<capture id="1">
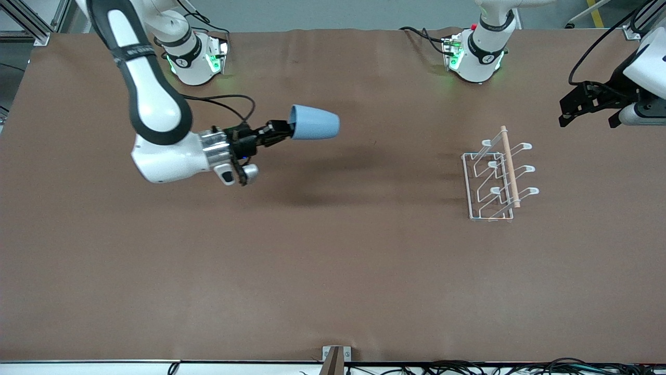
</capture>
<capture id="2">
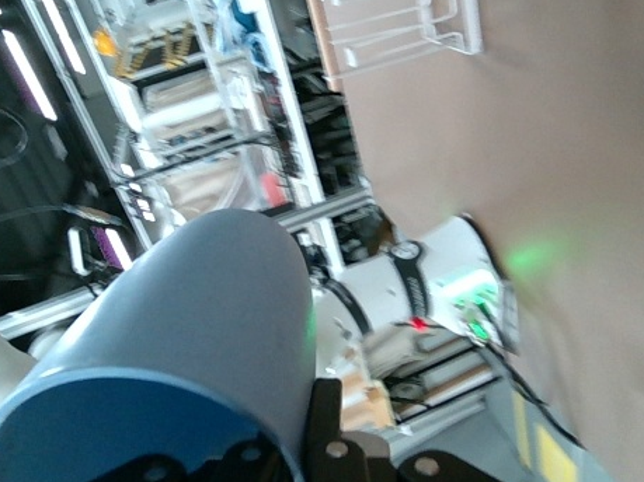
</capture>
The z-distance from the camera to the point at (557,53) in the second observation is 51.3 cm.
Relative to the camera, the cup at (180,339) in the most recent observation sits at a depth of 12.3 cm.
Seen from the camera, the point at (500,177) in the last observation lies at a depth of 73.4 cm.
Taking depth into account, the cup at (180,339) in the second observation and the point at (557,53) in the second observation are 51.3 cm apart.
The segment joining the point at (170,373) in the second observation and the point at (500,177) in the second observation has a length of 68.8 cm.
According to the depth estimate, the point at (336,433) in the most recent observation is 12.9 cm from the camera.
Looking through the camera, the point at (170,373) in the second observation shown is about 11.4 cm away.
